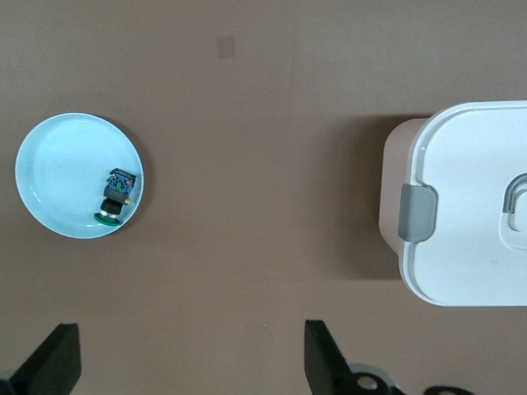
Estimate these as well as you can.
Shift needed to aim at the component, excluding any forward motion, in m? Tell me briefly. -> Needs 0.134 m left and 0.009 m up to point at the component.
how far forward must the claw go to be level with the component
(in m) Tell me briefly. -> Something like 0.378 m.
